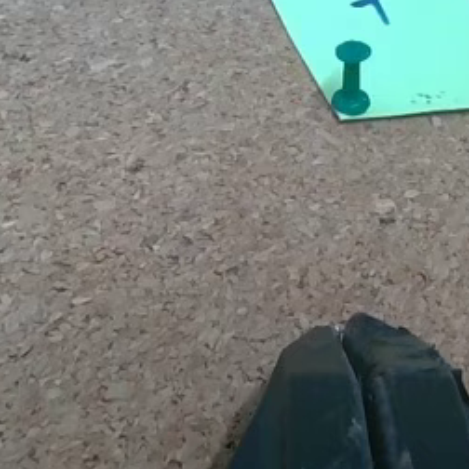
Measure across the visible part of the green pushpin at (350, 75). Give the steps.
Actual size ≈ 1.4 cm
Edge pixels: (349, 114), (352, 42)
Size in pixels = √((352 - 349)² + (114 - 42)²) = 72 px
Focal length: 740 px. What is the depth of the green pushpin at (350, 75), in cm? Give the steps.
Depth = focal length · actual size / size in pixels = 740 · 1.4 / 72 = 14.4 cm
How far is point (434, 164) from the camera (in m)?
0.139
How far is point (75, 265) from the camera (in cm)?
10.9
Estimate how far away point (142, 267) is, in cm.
11.1
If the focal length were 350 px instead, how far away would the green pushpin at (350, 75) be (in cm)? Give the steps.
Depth = focal length · actual size / size in pixels = 350 · 1.4 / 72 = 6.8 cm
